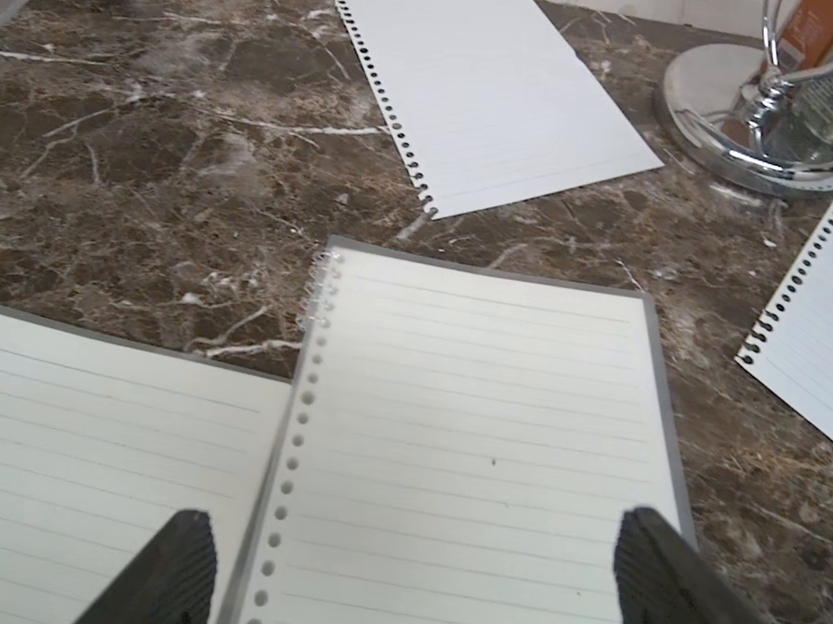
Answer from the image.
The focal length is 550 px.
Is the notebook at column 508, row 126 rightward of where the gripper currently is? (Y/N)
Y.

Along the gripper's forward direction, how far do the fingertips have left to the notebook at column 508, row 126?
32.6 cm.

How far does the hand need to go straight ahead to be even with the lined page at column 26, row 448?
11.3 cm.

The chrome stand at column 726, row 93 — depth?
40.9 cm.

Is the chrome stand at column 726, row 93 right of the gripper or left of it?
Right.

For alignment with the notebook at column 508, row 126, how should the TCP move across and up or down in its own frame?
7.0 cm right; 2.9 cm down.

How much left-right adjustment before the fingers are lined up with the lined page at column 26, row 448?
16.8 cm left.

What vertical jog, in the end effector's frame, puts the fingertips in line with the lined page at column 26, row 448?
10.0 cm down.

